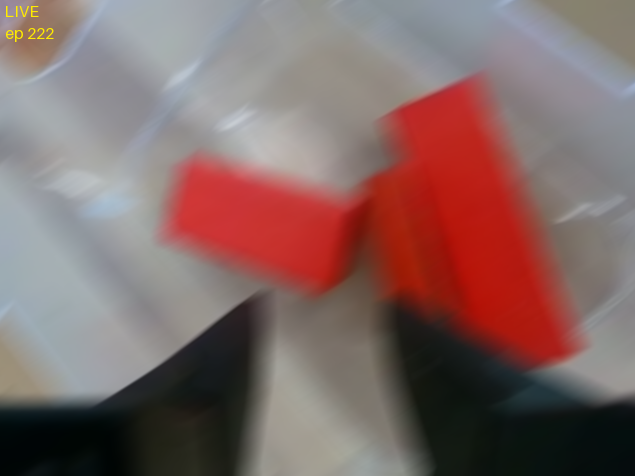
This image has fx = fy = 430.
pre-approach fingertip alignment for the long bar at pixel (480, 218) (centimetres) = right 4.8, then up 1.6
